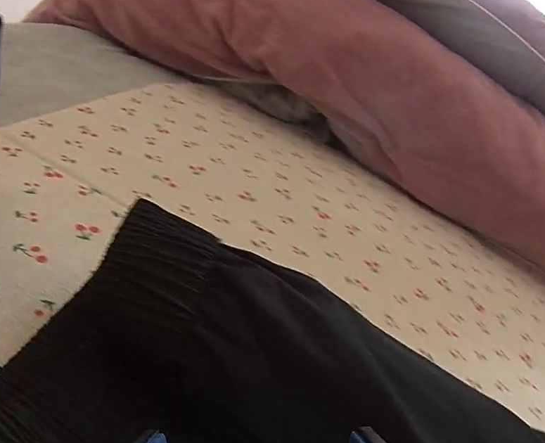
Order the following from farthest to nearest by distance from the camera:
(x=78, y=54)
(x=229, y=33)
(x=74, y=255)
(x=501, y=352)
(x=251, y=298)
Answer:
(x=229, y=33) > (x=78, y=54) > (x=501, y=352) > (x=74, y=255) > (x=251, y=298)

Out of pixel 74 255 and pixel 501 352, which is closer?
pixel 74 255

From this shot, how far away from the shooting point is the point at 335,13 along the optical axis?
0.60 meters

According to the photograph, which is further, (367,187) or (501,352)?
(367,187)

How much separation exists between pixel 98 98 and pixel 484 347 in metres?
0.40

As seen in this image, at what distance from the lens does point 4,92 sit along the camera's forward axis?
0.39m

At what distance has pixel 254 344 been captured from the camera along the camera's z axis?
17.6 cm

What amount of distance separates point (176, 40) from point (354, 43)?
0.702 feet

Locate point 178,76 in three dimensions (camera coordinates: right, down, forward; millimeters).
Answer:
(-111, -179, 617)

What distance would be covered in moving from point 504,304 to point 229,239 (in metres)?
0.28

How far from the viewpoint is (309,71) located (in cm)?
59.3

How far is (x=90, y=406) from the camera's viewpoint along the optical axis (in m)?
0.17

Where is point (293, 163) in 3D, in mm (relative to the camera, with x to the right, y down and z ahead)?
(21, -58, 518)

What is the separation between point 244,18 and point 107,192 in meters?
0.36

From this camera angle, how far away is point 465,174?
1.879 ft

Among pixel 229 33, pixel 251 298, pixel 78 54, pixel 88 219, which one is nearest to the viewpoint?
pixel 251 298

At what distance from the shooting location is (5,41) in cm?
48.9

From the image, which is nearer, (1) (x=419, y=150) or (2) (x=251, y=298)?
(2) (x=251, y=298)

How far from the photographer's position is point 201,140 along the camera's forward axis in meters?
0.47

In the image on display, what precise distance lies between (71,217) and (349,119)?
400 mm

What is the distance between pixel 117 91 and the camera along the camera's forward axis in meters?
0.49

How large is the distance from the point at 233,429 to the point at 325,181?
36.9cm

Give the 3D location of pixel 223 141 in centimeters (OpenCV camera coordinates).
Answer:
(-4.6, -7.6, 49.2)
